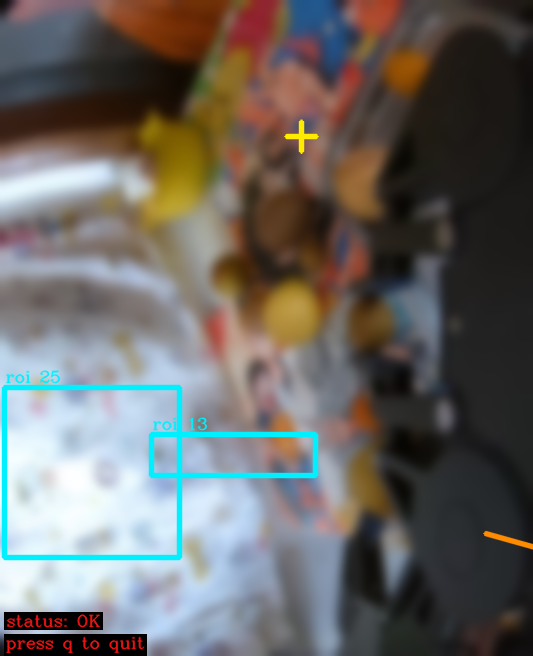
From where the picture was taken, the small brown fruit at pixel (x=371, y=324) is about 13 cm away.
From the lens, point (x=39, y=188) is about 45 cm away.
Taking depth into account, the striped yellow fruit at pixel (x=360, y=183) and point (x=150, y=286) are 40 cm apart.
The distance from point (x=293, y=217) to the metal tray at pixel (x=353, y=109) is 11 cm.
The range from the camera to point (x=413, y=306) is 19 cm.
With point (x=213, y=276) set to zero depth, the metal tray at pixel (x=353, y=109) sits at -19 cm.
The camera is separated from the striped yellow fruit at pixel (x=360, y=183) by 17 cm.
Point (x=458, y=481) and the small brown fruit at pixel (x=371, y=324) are 9 cm apart.
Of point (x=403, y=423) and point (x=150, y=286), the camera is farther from point (x=150, y=286).
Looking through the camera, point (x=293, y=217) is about 26 cm away.
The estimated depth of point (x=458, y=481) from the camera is 5 cm.
